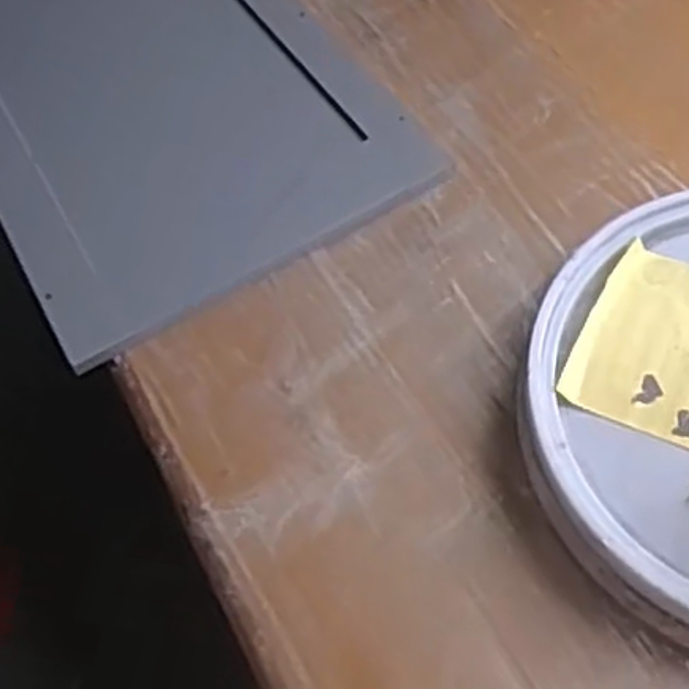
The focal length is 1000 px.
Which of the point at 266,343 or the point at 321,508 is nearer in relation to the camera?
the point at 321,508

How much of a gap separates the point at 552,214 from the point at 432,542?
0.255m

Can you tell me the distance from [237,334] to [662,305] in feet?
0.913

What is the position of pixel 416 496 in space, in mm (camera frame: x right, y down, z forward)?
(43, 87, 599)

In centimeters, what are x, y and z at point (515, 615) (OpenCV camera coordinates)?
(9.3, 14.4, 55.3)

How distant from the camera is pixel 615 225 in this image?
0.639m

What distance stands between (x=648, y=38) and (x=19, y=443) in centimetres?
133.7

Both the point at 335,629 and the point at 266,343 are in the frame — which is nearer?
the point at 335,629

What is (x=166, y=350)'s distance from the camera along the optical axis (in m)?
0.679

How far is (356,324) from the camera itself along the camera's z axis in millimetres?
670

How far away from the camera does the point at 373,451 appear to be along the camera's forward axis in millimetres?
620

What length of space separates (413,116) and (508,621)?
38.9 cm

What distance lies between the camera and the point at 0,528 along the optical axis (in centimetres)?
179.5

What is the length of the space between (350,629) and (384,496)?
0.078 meters

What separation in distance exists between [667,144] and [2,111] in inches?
20.77

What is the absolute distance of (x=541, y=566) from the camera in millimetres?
565

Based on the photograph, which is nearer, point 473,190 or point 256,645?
point 256,645

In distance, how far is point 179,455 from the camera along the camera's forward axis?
2.075 feet

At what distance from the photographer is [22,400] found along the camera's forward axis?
1781mm

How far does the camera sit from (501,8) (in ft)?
2.740

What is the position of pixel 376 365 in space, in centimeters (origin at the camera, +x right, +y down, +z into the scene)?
(2.2, 1.2, 65.3)
